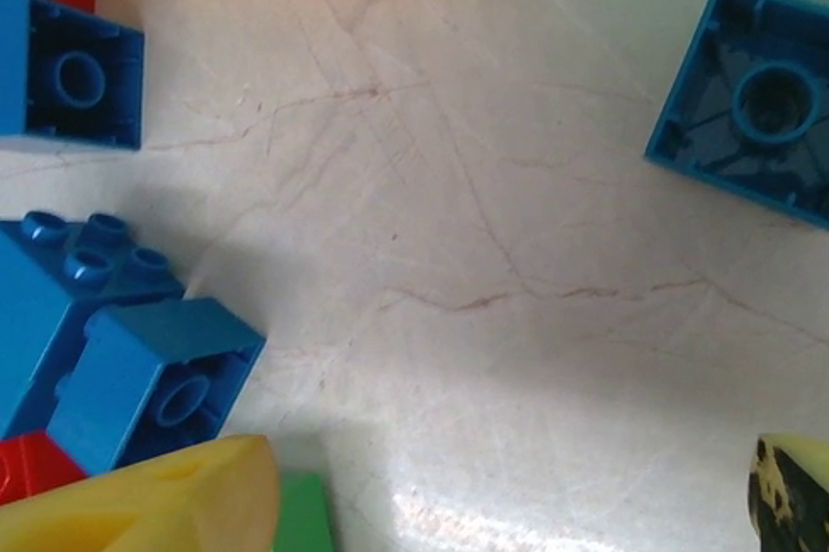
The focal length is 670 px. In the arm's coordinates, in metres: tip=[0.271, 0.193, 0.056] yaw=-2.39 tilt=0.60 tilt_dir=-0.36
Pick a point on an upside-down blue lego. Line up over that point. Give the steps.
Upside-down blue lego: at (782, 102)
Spot straight below the gripper: (577, 405)
Error right in the picture ≈ 0.040 m
Error up in the picture ≈ 0.054 m
Picture right, in the arm's axes = (cos(yaw), sin(yaw)) = (cos(-2.39), sin(-2.39)) = (-0.731, -0.683)
Picture up, in the arm's axes = (-sin(yaw), cos(yaw)) = (0.683, -0.731)
Move = error right · picture right + error up · picture up = 0.040 · (-0.731, -0.683) + 0.054 · (0.683, -0.731) = (0.008, -0.067) m
Goal = tip + move = (0.271, 0.193) + (0.008, -0.067) = (0.279, 0.126) m
Length of the move = √(0.008² + (-0.067)²) = 0.067 m
Lined up before the move (within 0.02 m)? 0.067 ≥ 0.02, so no
